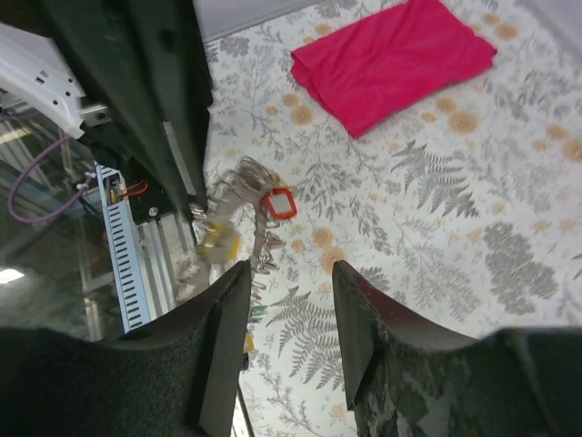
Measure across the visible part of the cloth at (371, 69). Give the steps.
Real span ≈ 30.0 cm
Edge pixels: (314, 99), (461, 23)
Apparent span = √((461 - 314)² + (99 - 23)²) = 165 px
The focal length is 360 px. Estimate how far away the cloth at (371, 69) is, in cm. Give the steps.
Depth = focal length × real span / apparent span = 360 × 30.0 / 165 = 65.5 cm
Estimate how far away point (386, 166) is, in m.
0.562
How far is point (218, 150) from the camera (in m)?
0.603
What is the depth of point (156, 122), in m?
0.164
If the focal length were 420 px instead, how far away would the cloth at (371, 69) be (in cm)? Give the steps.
Depth = focal length × real span / apparent span = 420 × 30.0 / 165 = 76.4 cm
